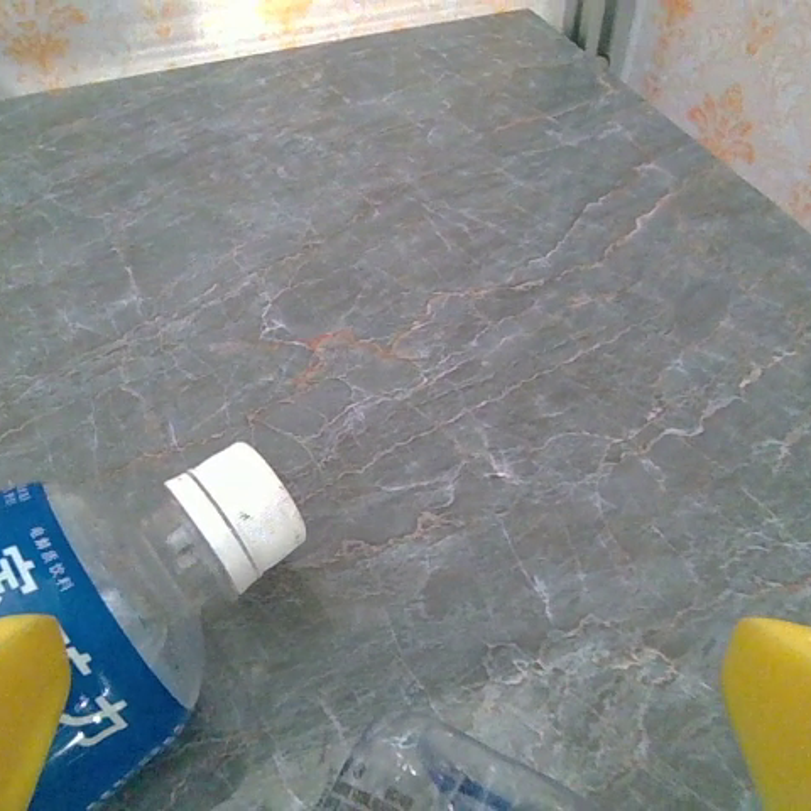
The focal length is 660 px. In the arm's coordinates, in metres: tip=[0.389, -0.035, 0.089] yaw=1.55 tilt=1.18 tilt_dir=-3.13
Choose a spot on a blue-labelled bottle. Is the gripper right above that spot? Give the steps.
Blue-labelled bottle: at (100, 610)
Spot straight below the gripper: (411, 734)
Gap right in the picture ≈ -0.054 m
Gap up in the picture ≈ 0.015 m
Picture right, in the arm's axes = (cos(yaw), sin(yaw)) = (cos(1.55), sin(1.55)) = (0.021, 1.000)
Picture up, in the arm's axes = (-sin(yaw), cos(yaw)) = (-1.000, 0.021)
Move = gap right × picture right + gap up × picture up = -0.054 × (0.021, 1.000) + 0.015 × (-1.000, 0.021) = (-0.016, -0.054) m
Goal = tip + move = (0.389, -0.035) + (-0.016, -0.054) = (0.373, -0.089) m
Distance to move = √((-0.016)² + (-0.054)²) = 0.056 m
Lined up (within 0.02 m)? 0.056 ≥ 0.02, so no
